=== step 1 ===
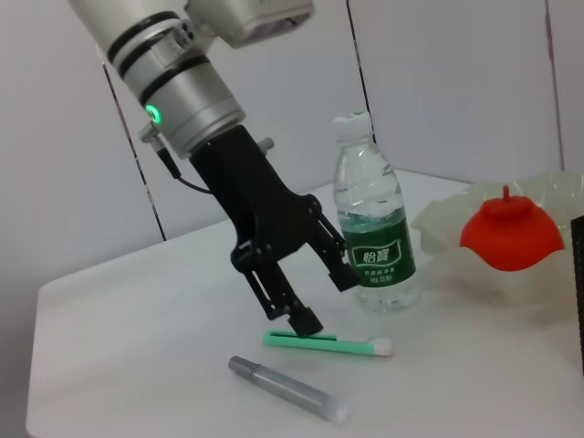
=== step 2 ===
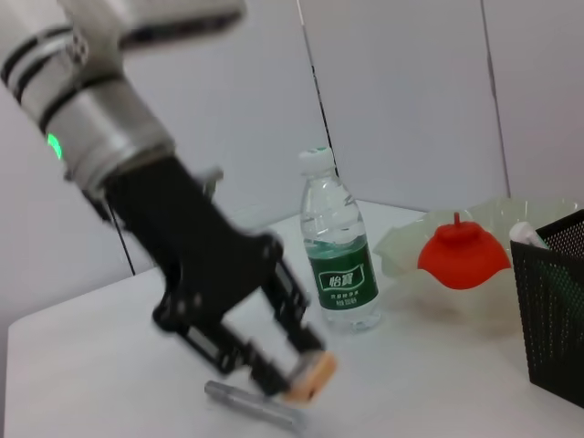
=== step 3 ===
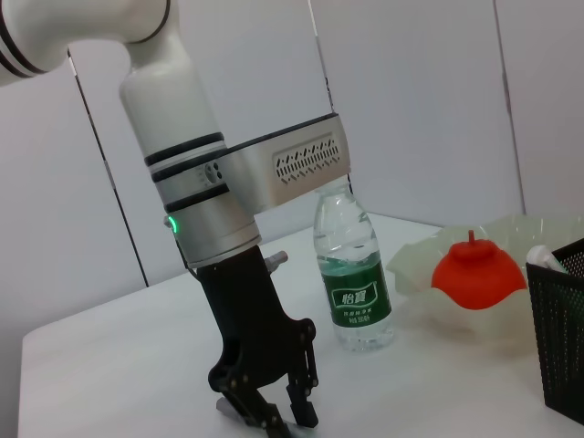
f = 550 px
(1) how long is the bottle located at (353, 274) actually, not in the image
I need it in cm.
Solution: 15.7 cm
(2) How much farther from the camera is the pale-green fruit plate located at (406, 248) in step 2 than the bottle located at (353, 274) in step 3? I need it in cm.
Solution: 10.4 cm
